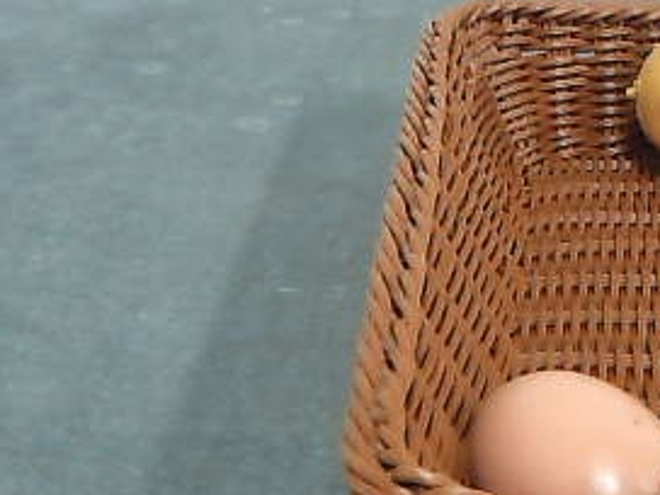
**Question:** dist the spot at (617,340) to the wicker basket seen at (484,195)? I need it in centimeters.
**Answer:** 6.8 cm

**Question:** What's nearer the camera in this picture, the wicker basket seen at (484,195) or the spot at (520,171)?
**Answer:** That's the wicker basket seen at (484,195).

**Question:** Which object has the greater depth, the spot at (641,280) or the spot at (47,61)?
**Answer:** The spot at (47,61), I'd say.

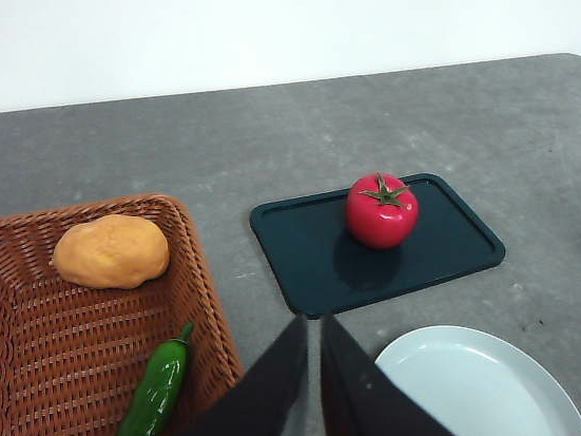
**Question:** dist the tomato seen at (381,211) to the spot at (25,259)? I need it in centimeters.
**Answer:** 34.0 cm

**Question:** What's nearer the camera in this picture, the tomato seen at (381,211) or the brown wicker basket seen at (33,351)?
**Answer:** That's the brown wicker basket.

**Question:** Which object has the greater depth, the green pepper seen at (151,403) or the spot at (25,259)?
**Answer:** The spot at (25,259), I'd say.

